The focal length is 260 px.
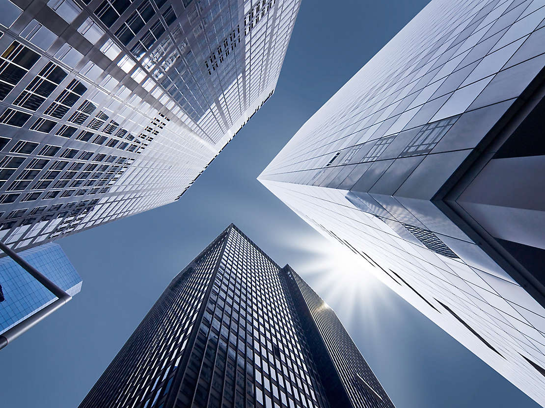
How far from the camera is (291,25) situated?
59.4 m

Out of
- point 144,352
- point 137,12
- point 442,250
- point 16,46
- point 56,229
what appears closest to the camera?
point 442,250

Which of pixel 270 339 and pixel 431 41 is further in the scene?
pixel 270 339

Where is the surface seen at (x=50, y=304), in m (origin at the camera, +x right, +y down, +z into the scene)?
(-4.35, 1.98, 5.09)

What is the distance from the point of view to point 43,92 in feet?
83.1

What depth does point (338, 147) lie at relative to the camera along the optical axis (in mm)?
20219

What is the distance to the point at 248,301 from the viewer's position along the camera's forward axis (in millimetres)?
65812

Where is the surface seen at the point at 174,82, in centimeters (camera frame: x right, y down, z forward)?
(-1531, -1897, 4034)

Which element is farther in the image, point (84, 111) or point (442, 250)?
point (84, 111)

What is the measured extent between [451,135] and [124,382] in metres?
74.1

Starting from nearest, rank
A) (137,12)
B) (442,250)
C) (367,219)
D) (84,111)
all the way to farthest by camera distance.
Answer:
(442,250), (367,219), (137,12), (84,111)

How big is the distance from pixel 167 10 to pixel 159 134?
100.0 ft

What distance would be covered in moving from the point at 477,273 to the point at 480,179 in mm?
4519

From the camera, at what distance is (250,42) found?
4678cm

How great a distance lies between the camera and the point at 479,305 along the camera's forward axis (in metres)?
13.2

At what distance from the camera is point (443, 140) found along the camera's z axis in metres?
8.23

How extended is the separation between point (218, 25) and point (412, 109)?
32.3 meters

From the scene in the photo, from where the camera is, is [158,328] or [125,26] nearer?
[125,26]

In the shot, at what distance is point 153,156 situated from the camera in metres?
59.1

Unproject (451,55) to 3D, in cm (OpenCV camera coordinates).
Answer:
(910, -756, 1316)

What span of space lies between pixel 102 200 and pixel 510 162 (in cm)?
6615

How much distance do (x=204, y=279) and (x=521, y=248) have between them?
71.2 m

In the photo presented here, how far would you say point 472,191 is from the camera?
668 centimetres
